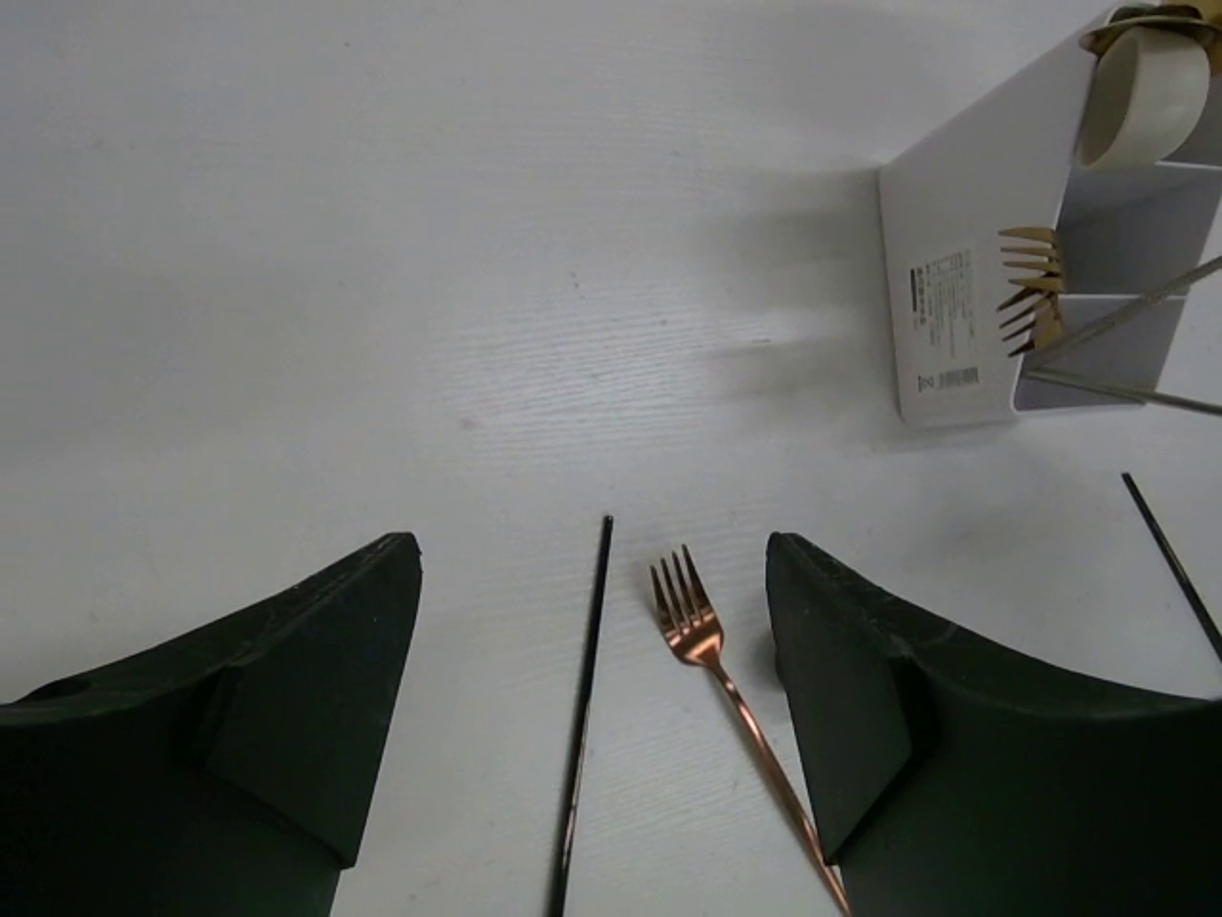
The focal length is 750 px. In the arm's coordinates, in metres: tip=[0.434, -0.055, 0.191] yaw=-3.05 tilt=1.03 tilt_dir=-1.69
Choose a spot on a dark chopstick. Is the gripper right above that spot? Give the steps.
Dark chopstick: at (562, 858)
Spot straight below the gripper: (466, 550)
Error right in the image ≈ 0.043 m
Error up in the image ≈ -0.134 m
Image right, in the arm's axes = (cos(yaw), sin(yaw)) = (cos(-3.05), sin(-3.05)) = (-0.996, -0.091)
Image up, in the arm's axes = (-sin(yaw), cos(yaw)) = (0.091, -0.996)
Move = error right × image right + error up × image up = 0.043 × (-0.996, -0.091) + (-0.134) × (0.091, -0.996) = (-0.055, 0.130) m
Goal = tip + move = (0.434, -0.055) + (-0.055, 0.130) = (0.379, 0.075) m
Distance to move = √((-0.055)² + 0.130²) = 0.141 m
Lined up (within 0.02 m)? 0.141 ≥ 0.02, so no
